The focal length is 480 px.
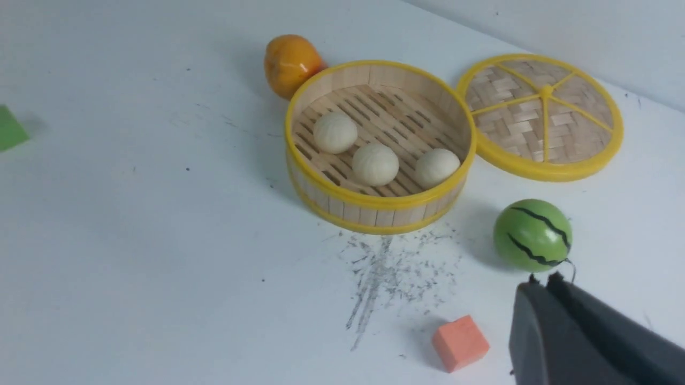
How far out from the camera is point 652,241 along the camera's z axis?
54.8 cm

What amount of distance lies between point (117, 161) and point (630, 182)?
2.070ft

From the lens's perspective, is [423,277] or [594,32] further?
[594,32]

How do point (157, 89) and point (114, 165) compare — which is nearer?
point (114, 165)

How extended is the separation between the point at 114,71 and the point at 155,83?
0.222 ft

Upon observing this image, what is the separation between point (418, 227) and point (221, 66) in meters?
0.38

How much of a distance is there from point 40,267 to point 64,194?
0.10 metres

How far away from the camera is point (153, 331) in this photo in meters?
0.48

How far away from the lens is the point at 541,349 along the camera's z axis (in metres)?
0.09

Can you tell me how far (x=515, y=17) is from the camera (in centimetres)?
72.7

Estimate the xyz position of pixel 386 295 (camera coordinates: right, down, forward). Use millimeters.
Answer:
(35, 98, 503)

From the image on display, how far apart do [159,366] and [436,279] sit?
28.5 cm

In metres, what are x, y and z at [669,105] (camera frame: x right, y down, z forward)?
(0.443, -0.134, 0.683)

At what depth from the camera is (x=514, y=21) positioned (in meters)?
0.73

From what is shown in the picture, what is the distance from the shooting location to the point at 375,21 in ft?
2.55

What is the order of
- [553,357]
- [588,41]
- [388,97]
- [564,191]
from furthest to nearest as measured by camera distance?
[588,41], [388,97], [564,191], [553,357]

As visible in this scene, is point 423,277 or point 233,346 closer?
point 233,346

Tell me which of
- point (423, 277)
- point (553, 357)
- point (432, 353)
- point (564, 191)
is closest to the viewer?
point (553, 357)

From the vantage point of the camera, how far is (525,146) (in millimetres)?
600

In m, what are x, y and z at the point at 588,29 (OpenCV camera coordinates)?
(0.328, -0.239, 0.677)

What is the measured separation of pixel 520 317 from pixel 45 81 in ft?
2.53

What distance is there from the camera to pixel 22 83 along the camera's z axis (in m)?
0.68

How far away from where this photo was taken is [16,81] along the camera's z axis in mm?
683
